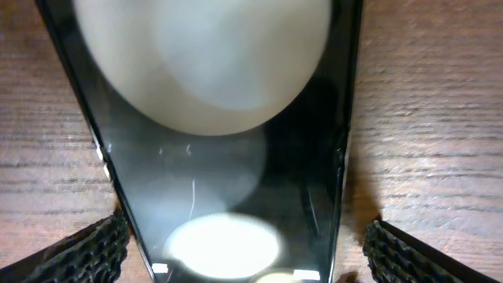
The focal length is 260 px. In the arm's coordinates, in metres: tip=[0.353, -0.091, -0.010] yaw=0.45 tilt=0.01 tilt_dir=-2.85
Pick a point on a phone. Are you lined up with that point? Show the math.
Phone: at (247, 185)
Spot straight below the gripper: (249, 230)
Gap right in the image ~ -0.001 m
Gap up in the image ~ 0.021 m
Image right, in the arm's axes = (cos(yaw), sin(yaw)) = (cos(0.45), sin(0.45)) = (0.900, 0.435)
Image up, in the arm's axes = (-sin(yaw), cos(yaw)) = (-0.435, 0.900)
Move = gap right * image right + gap up * image up = -0.001 * (0.900, 0.435) + 0.021 * (-0.435, 0.900) = (-0.010, 0.018) m
New position = tip + move = (0.353, -0.091) + (-0.010, 0.018) = (0.343, -0.073) m
Distance to move = sqrt((-0.010)**2 + 0.018**2) = 0.021 m
Lined up (within 0.02 m)? 0.021 >= 0.02, so no
